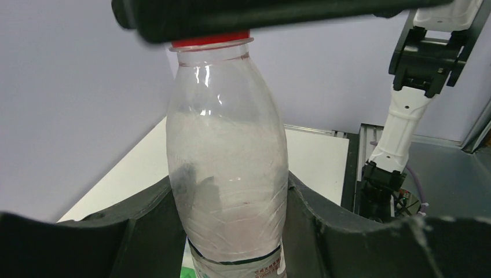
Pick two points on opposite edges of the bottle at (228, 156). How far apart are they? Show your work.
Real size ≈ 5.0 cm
Endpoints: (168, 162), (286, 151)
Size in the image = √((286 - 168)² + (162 - 151)²) = 119 px
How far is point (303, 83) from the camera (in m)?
0.838
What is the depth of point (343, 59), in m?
0.745
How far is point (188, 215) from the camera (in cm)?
10.3
